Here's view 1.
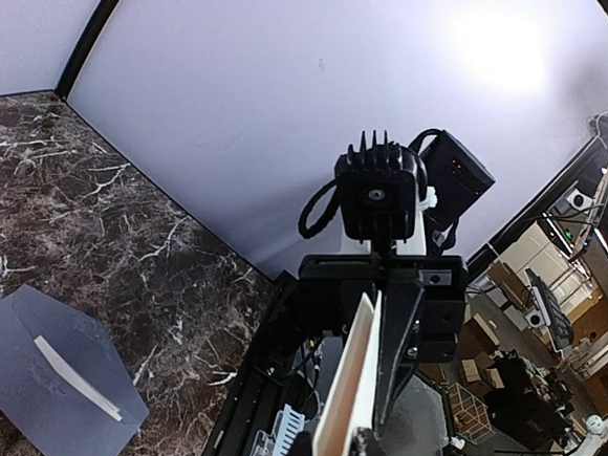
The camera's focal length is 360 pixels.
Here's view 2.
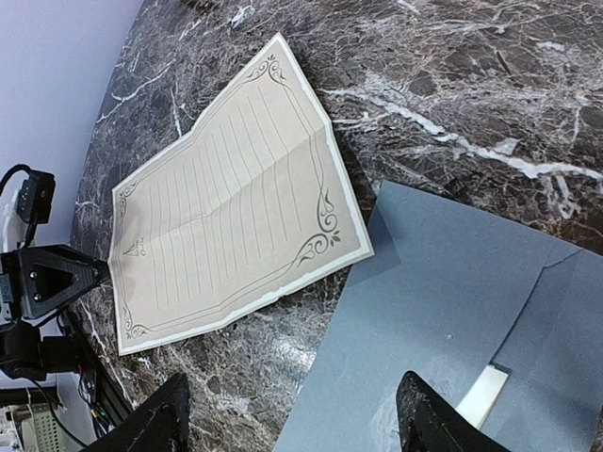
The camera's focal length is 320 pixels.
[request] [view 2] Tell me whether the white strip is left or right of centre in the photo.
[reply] Right
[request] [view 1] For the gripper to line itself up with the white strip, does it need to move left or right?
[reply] Left
